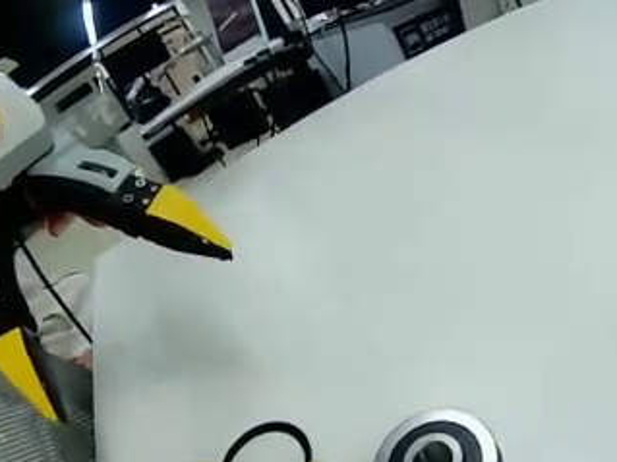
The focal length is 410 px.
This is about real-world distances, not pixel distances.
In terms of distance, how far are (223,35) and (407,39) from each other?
1406 millimetres

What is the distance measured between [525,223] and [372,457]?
0.499 ft

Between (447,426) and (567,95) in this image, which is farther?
(567,95)

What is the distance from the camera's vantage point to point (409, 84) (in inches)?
20.99

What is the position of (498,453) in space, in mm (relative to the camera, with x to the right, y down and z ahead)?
(63, 67, 106)

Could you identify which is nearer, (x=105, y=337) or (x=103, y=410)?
(x=103, y=410)

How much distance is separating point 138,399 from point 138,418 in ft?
0.060

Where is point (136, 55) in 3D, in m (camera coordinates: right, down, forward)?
(-1.410, -1.559, 3.082)

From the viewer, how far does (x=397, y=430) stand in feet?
0.415

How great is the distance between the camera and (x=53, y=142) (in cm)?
19.9

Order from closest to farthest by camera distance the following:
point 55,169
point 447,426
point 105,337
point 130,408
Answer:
point 447,426 < point 55,169 < point 130,408 < point 105,337

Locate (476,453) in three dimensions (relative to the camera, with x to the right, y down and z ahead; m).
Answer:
(0.055, 0.066, 0.106)

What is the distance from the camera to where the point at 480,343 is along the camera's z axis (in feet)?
0.532

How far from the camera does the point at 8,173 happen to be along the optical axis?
17.8 cm

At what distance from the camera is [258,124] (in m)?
3.213

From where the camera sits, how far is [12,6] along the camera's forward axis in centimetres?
271.2

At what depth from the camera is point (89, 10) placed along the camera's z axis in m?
3.591

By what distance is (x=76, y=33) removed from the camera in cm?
380.8

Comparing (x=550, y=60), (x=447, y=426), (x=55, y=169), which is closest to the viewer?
(x=447, y=426)

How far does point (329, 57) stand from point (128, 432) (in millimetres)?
2219

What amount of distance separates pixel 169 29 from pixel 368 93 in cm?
420.4

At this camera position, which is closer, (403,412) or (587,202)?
(403,412)

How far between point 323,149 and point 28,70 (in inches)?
195.36
